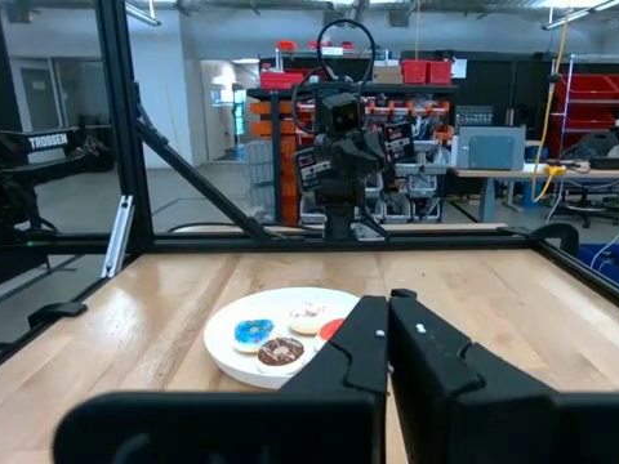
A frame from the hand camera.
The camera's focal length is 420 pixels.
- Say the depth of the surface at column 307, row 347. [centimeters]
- 43 cm.
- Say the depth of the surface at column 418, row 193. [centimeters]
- 204 cm.
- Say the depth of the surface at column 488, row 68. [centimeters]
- 364 cm.
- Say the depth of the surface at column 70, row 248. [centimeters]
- 76 cm.
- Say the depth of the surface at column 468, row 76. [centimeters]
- 366 cm.
